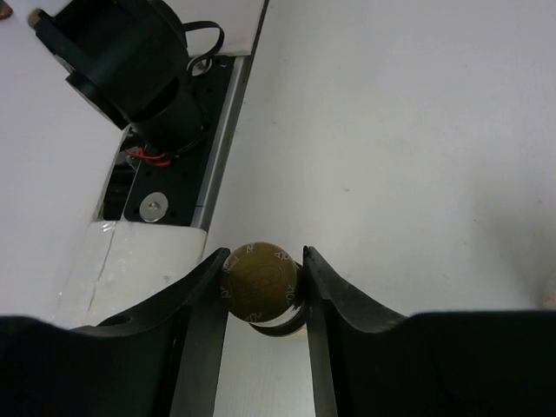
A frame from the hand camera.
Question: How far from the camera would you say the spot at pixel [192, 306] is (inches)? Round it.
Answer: 3 in

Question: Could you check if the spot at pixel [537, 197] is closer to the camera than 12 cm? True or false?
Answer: false

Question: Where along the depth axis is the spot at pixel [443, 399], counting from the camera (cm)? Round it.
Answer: 3 cm

